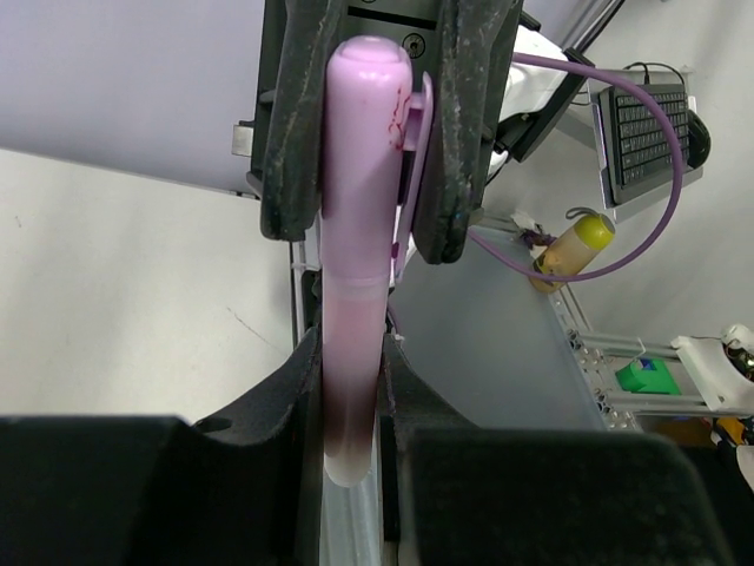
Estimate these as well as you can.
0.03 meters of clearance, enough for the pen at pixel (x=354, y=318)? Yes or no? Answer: yes
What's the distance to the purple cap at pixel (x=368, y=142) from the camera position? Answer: 0.080 meters
